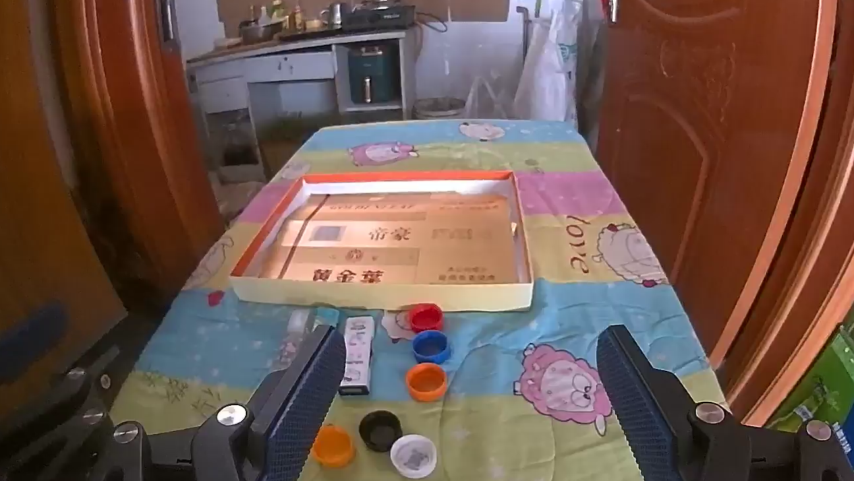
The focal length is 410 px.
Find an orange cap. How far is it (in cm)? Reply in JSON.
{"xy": [426, 380], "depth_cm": 29.8}
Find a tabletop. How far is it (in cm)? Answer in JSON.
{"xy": [580, 194], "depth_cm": 56.2}
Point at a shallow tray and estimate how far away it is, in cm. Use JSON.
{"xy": [383, 291], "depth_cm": 35.6}
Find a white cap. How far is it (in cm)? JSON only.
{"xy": [414, 455], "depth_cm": 24.3}
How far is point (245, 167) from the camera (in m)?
2.032
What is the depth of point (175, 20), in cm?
34.2
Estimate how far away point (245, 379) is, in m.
0.289
